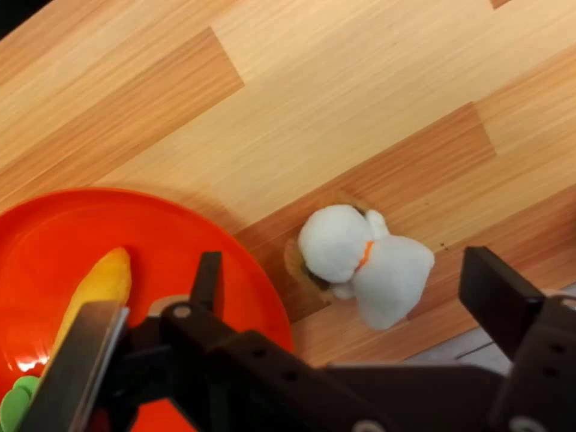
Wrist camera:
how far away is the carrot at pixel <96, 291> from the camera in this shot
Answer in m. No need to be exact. About 0.20 m from the camera.
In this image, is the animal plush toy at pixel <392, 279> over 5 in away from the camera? yes
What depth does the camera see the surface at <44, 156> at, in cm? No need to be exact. The camera is 21 cm from the surface at <44, 156>.
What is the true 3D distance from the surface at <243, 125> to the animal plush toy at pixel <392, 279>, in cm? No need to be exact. 10 cm
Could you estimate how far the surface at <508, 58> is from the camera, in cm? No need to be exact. It's roughly 20 cm from the lens.
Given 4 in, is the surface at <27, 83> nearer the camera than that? no
